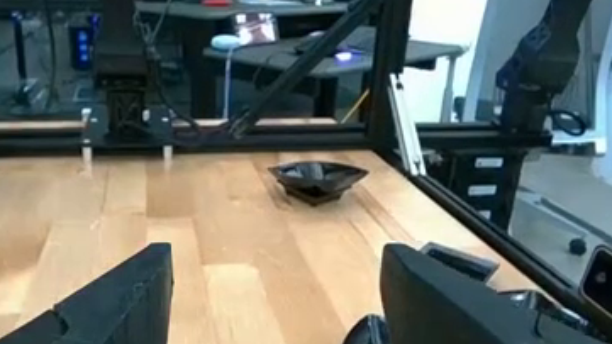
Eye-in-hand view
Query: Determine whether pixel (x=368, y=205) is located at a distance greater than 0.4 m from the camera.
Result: Yes.
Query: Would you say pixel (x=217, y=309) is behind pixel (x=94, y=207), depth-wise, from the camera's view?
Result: No.
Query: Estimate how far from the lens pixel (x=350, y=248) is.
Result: 0.538 m.
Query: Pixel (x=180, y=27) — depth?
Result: 1.411 m.
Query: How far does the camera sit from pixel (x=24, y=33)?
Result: 2.860 m.
